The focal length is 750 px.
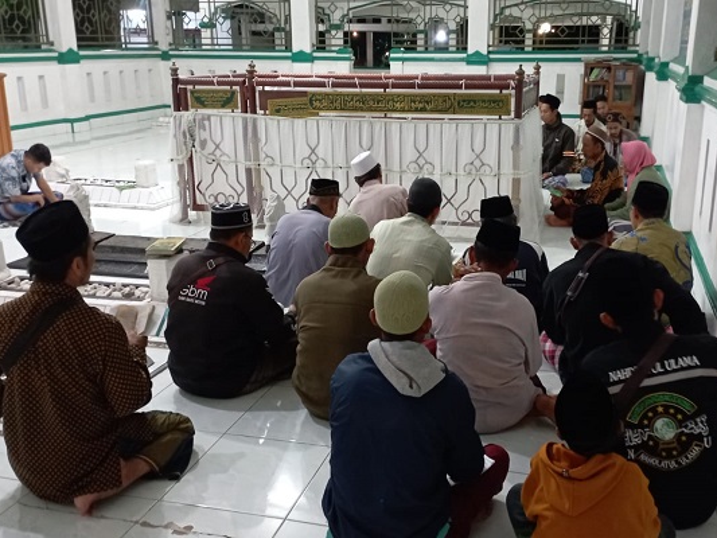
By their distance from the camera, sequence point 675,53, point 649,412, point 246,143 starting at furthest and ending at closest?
point 675,53, point 246,143, point 649,412

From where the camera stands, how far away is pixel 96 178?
9008 millimetres

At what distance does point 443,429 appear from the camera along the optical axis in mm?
2095

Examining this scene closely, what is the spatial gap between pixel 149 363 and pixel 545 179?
16.4 feet

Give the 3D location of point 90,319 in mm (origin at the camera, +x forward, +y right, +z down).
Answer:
(2472, -878, 165)

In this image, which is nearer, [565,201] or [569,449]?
[569,449]

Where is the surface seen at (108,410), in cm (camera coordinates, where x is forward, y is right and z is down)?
(262, -87, 49)

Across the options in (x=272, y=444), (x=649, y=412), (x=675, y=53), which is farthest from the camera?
(x=675, y=53)

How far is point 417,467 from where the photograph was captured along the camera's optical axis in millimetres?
2067

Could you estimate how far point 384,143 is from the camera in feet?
19.9

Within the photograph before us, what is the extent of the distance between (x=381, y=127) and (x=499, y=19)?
301 inches

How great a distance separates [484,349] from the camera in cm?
289

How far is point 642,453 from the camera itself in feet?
7.50

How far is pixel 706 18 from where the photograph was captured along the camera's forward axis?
5016 mm

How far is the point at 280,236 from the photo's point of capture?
13.5 feet

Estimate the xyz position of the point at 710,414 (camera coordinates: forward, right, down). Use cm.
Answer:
(222, 105, 43)

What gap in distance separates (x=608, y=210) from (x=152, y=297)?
12.2 ft

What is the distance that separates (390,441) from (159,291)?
295 centimetres

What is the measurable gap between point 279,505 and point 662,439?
132 centimetres

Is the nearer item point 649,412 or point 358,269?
point 649,412

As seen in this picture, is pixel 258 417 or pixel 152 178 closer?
pixel 258 417

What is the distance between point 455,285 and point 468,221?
3.36 meters

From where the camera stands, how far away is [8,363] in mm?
2472
